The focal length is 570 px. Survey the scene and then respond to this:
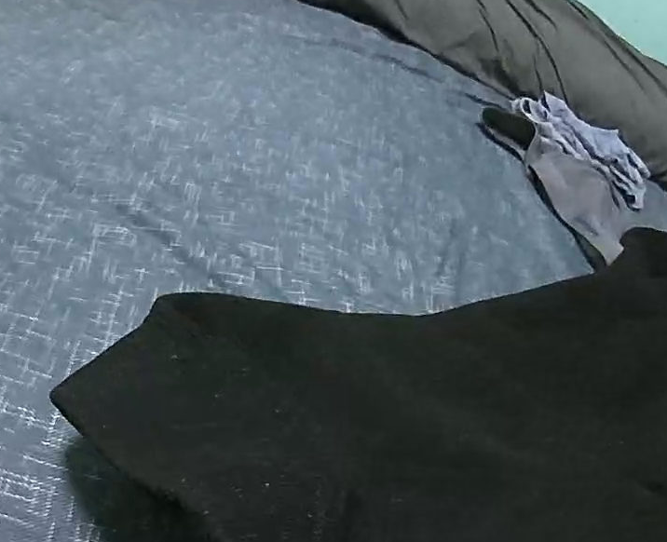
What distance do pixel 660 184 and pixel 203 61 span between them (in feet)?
2.689

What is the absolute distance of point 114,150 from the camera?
1.161 ft

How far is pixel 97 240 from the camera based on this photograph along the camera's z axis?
11.08 inches

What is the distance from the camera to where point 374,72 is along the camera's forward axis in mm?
660

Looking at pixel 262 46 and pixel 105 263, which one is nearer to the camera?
pixel 105 263

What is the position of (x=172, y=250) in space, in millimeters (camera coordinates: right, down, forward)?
(-84, -13, 298)

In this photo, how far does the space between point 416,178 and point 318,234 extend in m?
0.156

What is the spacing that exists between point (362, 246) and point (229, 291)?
0.363 feet

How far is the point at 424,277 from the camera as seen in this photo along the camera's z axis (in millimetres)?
375

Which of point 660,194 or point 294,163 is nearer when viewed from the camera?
point 294,163

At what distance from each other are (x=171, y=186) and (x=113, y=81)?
158 mm

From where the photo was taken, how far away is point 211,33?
577 mm

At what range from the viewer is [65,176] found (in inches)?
12.37

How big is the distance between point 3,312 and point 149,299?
70mm

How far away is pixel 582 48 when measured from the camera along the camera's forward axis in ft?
2.865

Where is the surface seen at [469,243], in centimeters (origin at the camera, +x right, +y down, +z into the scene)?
(10.5, -2.4, 44.0)

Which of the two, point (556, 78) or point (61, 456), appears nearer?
point (61, 456)

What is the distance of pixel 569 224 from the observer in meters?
0.579

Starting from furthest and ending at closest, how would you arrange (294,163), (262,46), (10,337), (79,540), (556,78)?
(556,78) > (262,46) > (294,163) > (10,337) > (79,540)

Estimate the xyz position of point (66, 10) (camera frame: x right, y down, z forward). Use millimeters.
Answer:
(-265, -298, 524)

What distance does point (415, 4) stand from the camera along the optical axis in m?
0.787

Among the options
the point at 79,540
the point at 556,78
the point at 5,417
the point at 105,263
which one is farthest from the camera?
the point at 556,78

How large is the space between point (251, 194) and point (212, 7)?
402 millimetres
